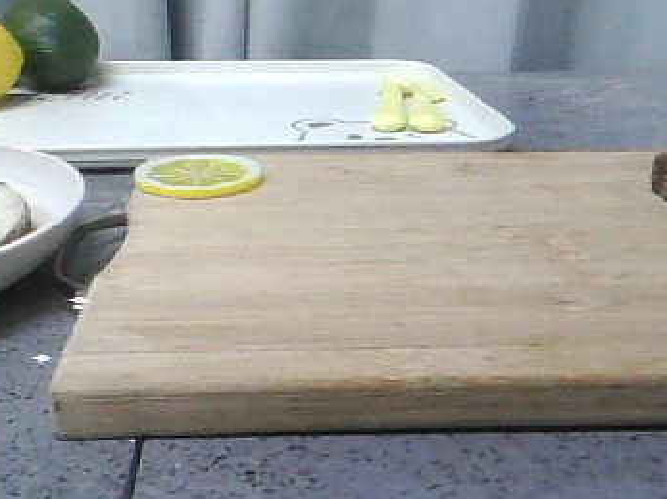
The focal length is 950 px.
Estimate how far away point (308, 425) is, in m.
0.26
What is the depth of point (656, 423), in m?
0.26
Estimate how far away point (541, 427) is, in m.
0.26
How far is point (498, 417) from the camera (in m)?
0.26
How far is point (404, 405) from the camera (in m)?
0.26
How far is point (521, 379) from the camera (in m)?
0.26
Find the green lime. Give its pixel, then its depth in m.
(58, 43), 0.650 m
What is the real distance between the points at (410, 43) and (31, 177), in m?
0.50
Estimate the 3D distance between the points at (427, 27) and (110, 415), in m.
0.65
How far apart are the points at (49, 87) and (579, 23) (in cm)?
48.7
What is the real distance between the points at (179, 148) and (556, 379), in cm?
29.3
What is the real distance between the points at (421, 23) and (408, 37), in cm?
1.7
